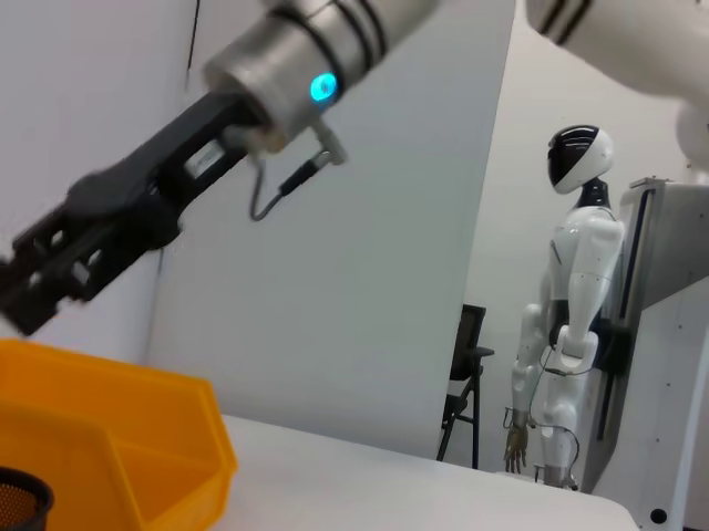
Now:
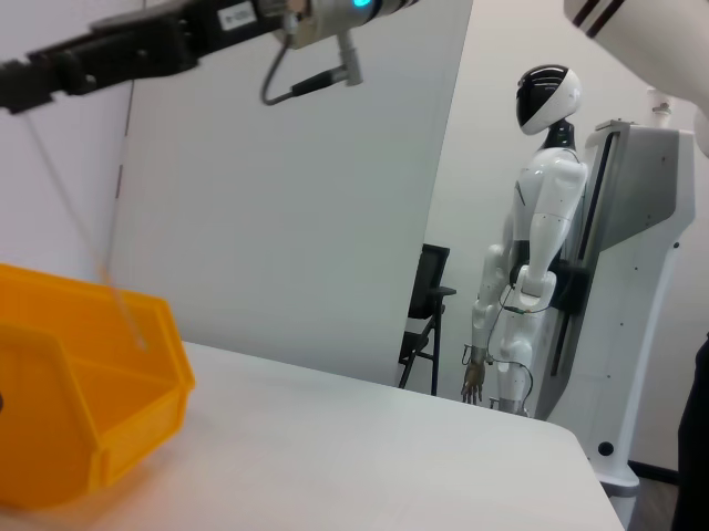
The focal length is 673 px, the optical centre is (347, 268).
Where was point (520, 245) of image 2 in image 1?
[558, 304]
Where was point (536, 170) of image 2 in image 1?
[571, 229]
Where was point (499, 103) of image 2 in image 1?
[529, 163]
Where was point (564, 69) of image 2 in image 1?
[594, 128]
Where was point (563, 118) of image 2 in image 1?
[596, 177]
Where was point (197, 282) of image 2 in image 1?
[237, 355]
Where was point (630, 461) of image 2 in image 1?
[685, 527]
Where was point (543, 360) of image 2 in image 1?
[588, 423]
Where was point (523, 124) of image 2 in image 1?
[555, 184]
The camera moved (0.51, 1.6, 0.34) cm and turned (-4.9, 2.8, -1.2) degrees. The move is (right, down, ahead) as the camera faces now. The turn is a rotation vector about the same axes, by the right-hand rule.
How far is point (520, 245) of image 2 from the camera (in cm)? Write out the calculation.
Match in image 1: (558, 304)
Lens distortion: small
Corrected for the turn = (558, 304) rotated by (4.9, -2.8, 1.2) degrees = (522, 250)
Disparity in y = 250 - 245 = 5 px, too small to triangulate
Depth by eye ≈ 200.2 cm
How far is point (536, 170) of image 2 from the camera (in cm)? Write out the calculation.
Match in image 1: (571, 229)
Lens distortion: small
Corrected for the turn = (571, 229) rotated by (4.9, -2.8, 1.2) degrees = (538, 176)
Disparity in y = 176 - 170 = 6 px, too small to triangulate
Depth by eye ≈ 192.9 cm
